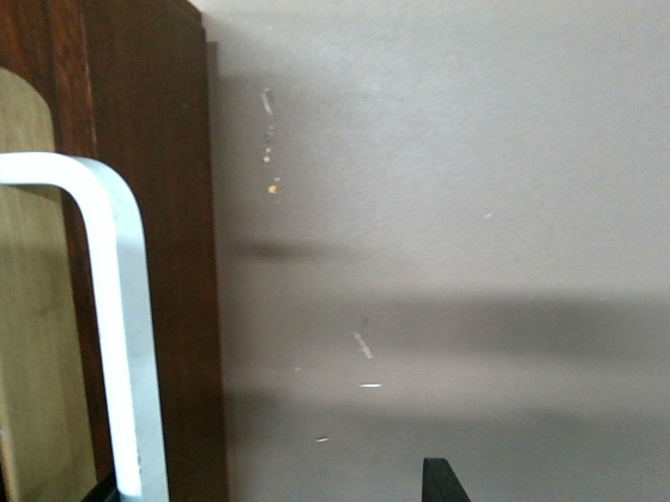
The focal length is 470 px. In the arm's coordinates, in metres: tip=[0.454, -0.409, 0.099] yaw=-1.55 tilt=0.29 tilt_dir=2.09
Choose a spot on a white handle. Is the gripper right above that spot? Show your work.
White handle: at (101, 192)
Going straight down, the gripper lands at: (345, 360)
Gap right in the image ≈ -0.031 m
Gap up in the image ≈ 0.098 m
Image right, in the arm's axes = (cos(yaw), sin(yaw)) = (cos(-1.55), sin(-1.55)) = (0.021, -1.000)
Image up, in the arm's axes = (-sin(yaw), cos(yaw)) = (1.000, 0.021)
Move = gap right × image right + gap up × image up = -0.031 × (0.021, -1.000) + 0.098 × (1.000, 0.021) = (0.097, 0.033) m
Goal = tip + move = (0.454, -0.409) + (0.097, 0.033) = (0.551, -0.376) m
Distance to move = √(0.097² + 0.033²) = 0.102 m
Lined up (within 0.02 m)? 0.102 ≥ 0.02, so no
